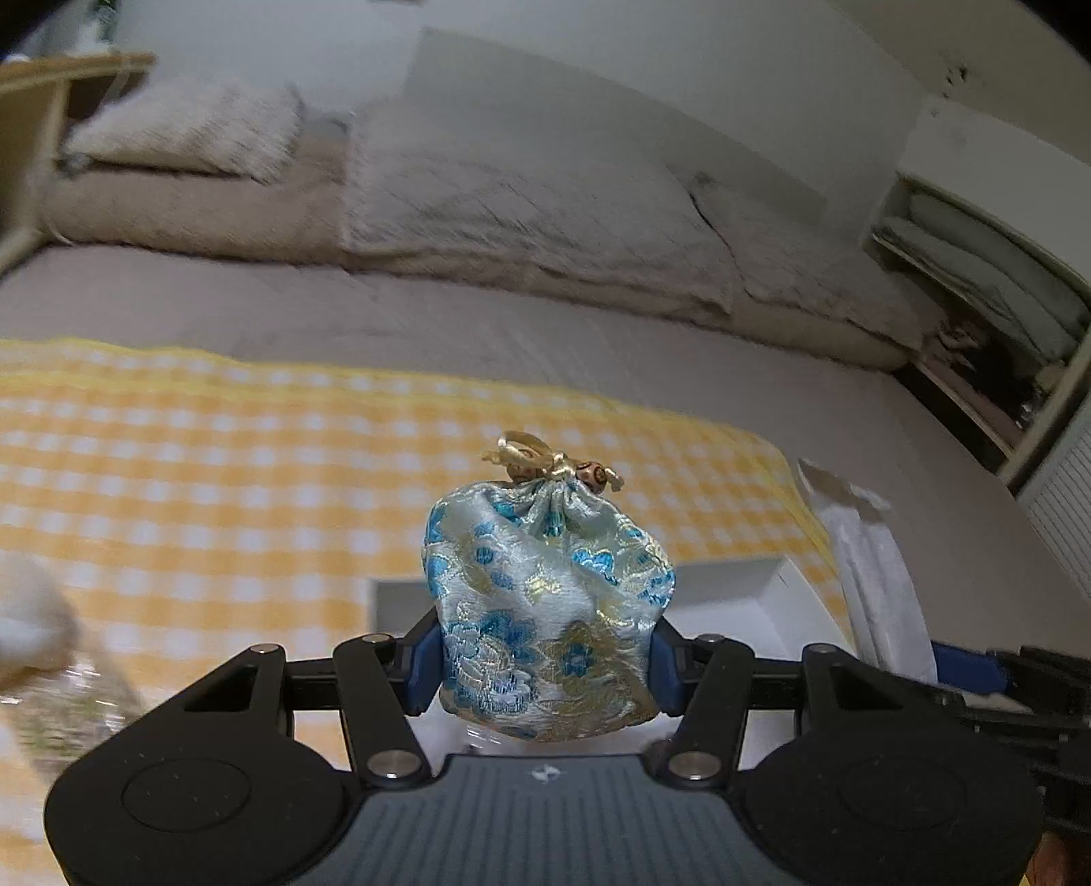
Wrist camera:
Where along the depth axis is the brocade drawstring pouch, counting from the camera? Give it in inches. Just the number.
4.7
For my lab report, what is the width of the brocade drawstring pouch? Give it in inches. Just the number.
2.5
